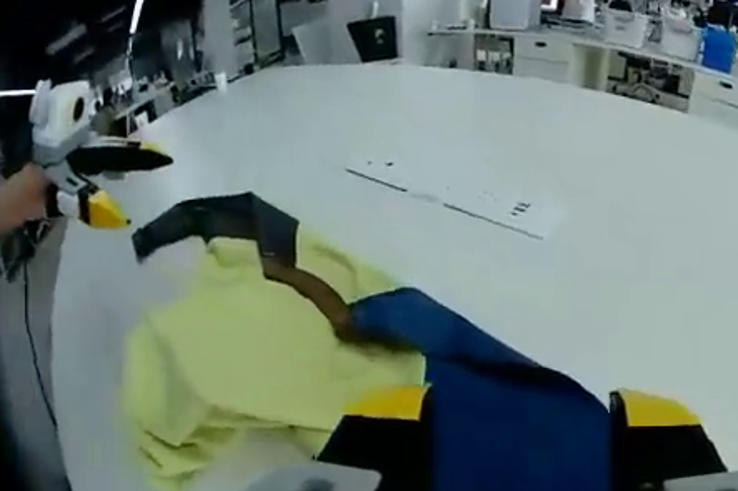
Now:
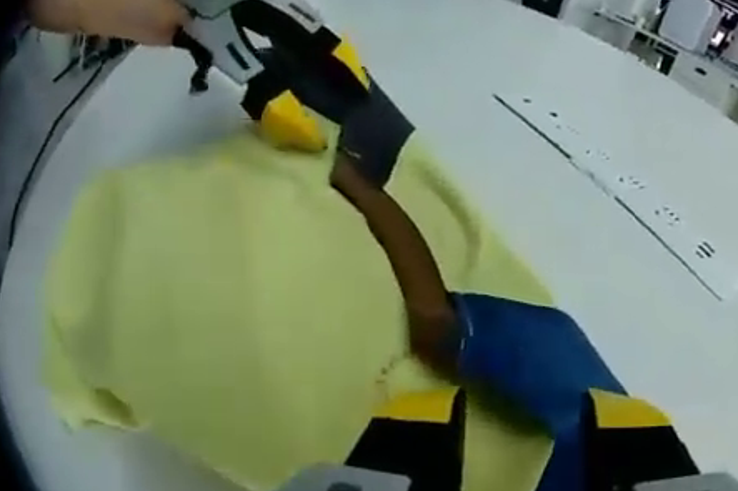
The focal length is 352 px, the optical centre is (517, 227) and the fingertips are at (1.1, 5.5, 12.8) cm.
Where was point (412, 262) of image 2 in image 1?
[325, 298]
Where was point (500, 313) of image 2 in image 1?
[378, 302]
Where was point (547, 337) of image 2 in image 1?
[405, 303]
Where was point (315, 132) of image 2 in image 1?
[243, 250]
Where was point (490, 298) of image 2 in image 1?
[370, 297]
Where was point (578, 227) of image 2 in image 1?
[419, 234]
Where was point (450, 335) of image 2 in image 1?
[356, 325]
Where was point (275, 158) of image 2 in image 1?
[229, 275]
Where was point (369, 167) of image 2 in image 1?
[282, 257]
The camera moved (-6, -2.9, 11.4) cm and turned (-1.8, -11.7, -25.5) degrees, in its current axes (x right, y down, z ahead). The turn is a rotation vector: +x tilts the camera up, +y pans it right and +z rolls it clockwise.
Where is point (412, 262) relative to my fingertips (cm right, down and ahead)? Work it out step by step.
Same point in image 1: (325, 298)
Lens distortion: too large to triangulate
Estimated depth ≈ 16.3 cm
Right of the camera ≈ -5.1 cm
Down from the camera ≈ 1.6 cm
From the fingertips = (right, down, depth) - fingertips = (-5.1, 1.6, 16.3) - (1.1, 5.5, 12.8) = (-6.2, -3.9, 3.5) cm
If I closed now, would that point be between the fingertips? no
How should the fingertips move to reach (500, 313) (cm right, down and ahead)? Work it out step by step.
Same point in image 1: (378, 302)
Lens distortion: small
Without the rotation = (378, 302) rotated by (1.8, 11.7, 25.5) degrees = (439, 239)
Parallax in y = 239 - 313 = -74 px
Pixels from centre = 239 - 227 = 12 px
Depth = (focal length × move down - pixels from centre × move ahead) / parallax = (352 × (-2.9) - 12 × 11.4) / (-74) = (-1020.8 - 136.8) / (-74) = -1157.6 / (-74) = 15.6 cm
Right of the camera = (x - centre x) × depth / focal length = (500 - 517) × 15.6 / 352 = -0.8 cm
Down from the camera = (y - centre y) × depth / focal length = (313 - 227) × 15.6 / 352 = 3.8 cm
From the fingertips = (right, down, depth) - fingertips = (-0.8, 3.8, 15.6) - (1.1, 5.5, 12.8) = (-1.9, -1.7, 2.8) cm
If I closed now, would that point be between the fingertips? no
